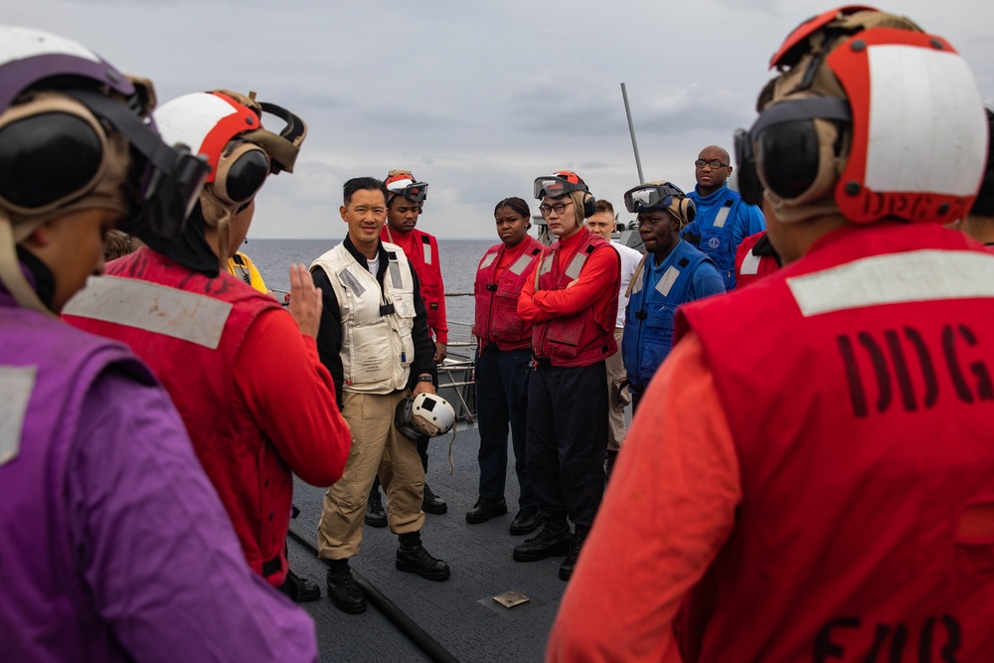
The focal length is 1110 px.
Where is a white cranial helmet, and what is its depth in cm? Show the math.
Position in the image: (424, 415)
Edges: (394, 416), (454, 415)
Span in pixels = √((454 - 394)² + (416 - 415)²) = 60 px
Physical span ≈ 24.5 cm
Depth = focal length · physical span / span in pixels = 1110 · 24.5 / 60 = 453.2 cm
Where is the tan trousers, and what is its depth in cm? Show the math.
Position in the image: (363, 471)
Edges: (353, 555), (391, 394)
Span in pixels = √((391 - 353)² + (555 - 394)²) = 165 px
Physical span ≈ 67.3 cm
Depth = focal length · physical span / span in pixels = 1110 · 67.3 / 165 = 452.7 cm
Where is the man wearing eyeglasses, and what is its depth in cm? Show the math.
Position in the image: (568, 371)
Edges: (565, 580), (574, 174)
Span in pixels = √((574 - 565)² + (580 - 174)²) = 406 px
Physical span ≈ 178.5 cm
Depth = focal length · physical span / span in pixels = 1110 · 178.5 / 406 = 488.0 cm
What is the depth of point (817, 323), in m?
2.219
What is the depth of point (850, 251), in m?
2.278
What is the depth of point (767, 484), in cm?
221.8
